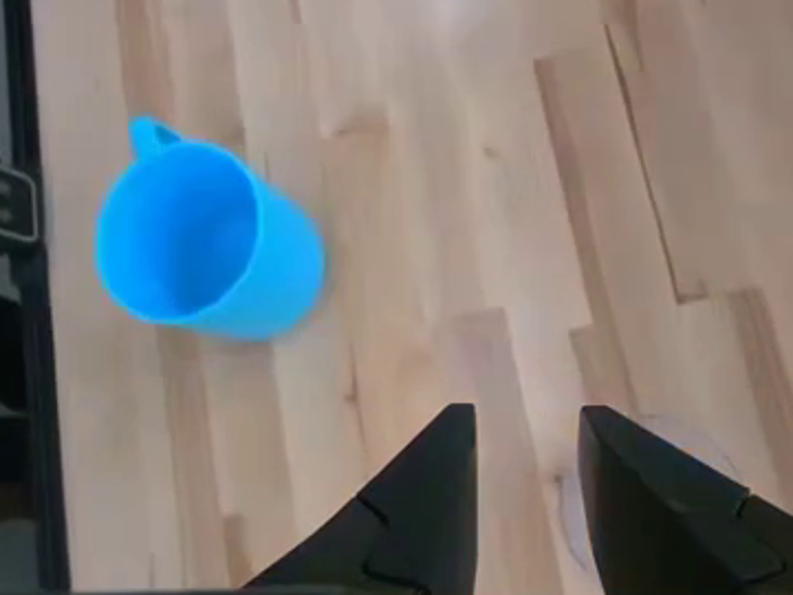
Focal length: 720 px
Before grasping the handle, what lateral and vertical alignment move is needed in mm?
left: 172, up: 13

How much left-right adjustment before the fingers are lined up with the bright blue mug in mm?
left: 162

